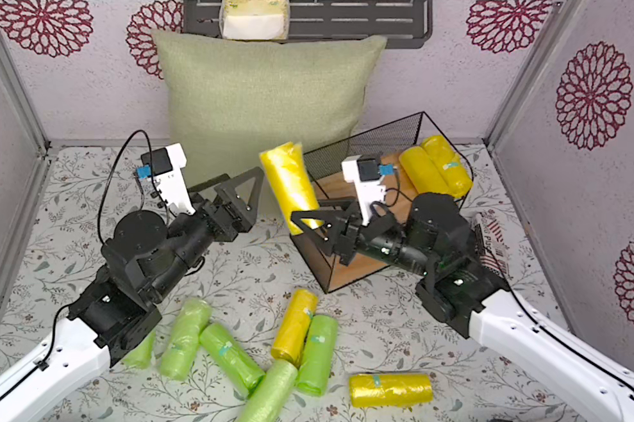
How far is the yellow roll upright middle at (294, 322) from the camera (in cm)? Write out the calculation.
Endpoints: (282, 356), (305, 288)
True size ~ 13.5 cm
Size in the image = sqrt((305 - 282)**2 + (356 - 288)**2) = 72 px
Focal length ~ 480 px
Distance = focal length * true size / size in the image = 480 * 13.5 / 72 = 90.0 cm
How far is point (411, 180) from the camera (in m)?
0.93
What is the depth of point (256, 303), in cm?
95.8
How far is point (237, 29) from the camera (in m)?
0.92
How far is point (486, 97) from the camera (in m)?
1.18
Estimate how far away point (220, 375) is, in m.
0.86
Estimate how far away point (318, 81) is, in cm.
87.5
